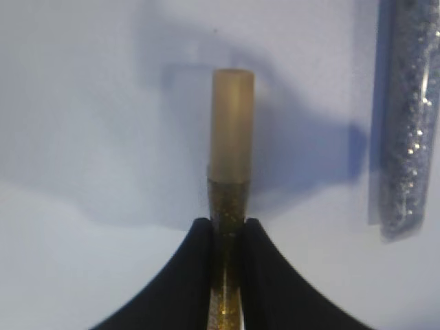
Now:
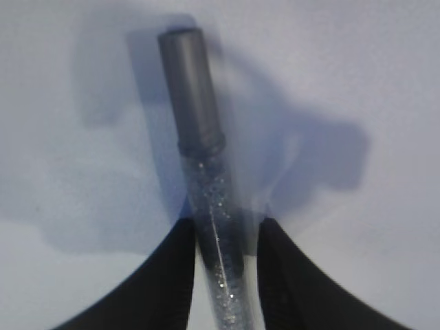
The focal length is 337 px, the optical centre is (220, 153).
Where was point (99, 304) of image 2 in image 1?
on the gripper
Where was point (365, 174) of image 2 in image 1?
out of view
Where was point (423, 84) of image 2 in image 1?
out of view
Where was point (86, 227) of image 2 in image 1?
[263, 51]
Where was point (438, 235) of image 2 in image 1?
out of view
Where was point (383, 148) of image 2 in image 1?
out of view
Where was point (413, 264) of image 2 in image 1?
out of view
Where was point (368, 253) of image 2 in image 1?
out of view
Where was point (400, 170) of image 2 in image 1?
out of view
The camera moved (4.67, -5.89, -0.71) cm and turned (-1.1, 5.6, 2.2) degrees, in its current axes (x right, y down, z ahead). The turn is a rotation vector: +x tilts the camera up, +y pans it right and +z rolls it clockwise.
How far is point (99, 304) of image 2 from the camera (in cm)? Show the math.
In image 1: it moves with the camera, so can't triangulate
Depth ≈ 7.0 cm
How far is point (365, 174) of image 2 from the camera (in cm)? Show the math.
In image 1: out of view, so can't triangulate
Depth ≈ 11.2 cm
